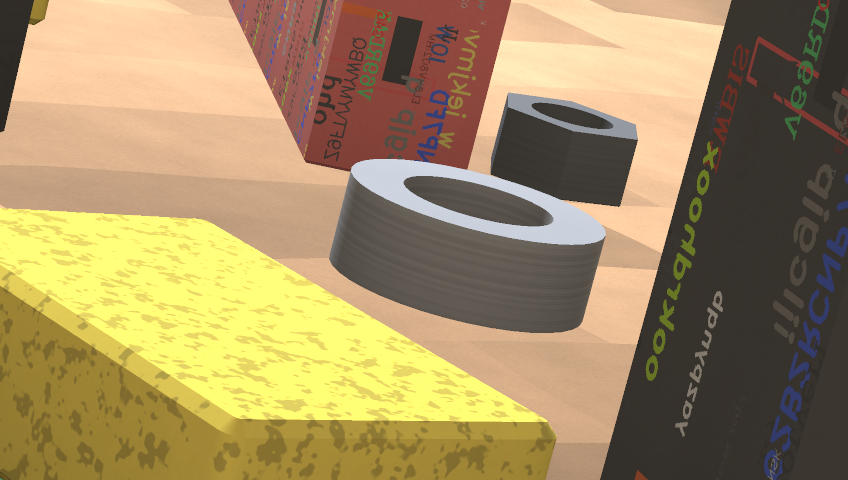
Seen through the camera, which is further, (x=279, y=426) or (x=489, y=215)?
(x=489, y=215)

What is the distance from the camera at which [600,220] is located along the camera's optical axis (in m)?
0.851

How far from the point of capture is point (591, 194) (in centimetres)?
86.5

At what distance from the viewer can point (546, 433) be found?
53.9 cm

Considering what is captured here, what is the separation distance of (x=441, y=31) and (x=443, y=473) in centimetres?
31.1

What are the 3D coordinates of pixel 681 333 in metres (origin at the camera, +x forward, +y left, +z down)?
(0.583, -0.041, 0.015)

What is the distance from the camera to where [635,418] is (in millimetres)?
594

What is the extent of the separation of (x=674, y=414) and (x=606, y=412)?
0.109 m

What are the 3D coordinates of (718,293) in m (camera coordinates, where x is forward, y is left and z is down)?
(0.573, -0.046, 0.008)

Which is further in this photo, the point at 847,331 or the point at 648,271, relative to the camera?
the point at 648,271

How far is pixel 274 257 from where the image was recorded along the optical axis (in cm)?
74.1

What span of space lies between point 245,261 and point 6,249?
0.046 metres

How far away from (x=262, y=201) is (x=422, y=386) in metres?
0.248

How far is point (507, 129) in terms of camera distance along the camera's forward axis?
0.866 m

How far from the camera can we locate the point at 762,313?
0.559 meters

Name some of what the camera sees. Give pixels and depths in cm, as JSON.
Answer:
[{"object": "nut", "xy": [564, 149], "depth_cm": 85.9}]

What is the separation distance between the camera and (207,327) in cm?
54.4

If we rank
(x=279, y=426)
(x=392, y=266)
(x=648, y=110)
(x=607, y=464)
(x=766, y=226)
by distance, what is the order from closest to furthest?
(x=279, y=426)
(x=766, y=226)
(x=607, y=464)
(x=392, y=266)
(x=648, y=110)
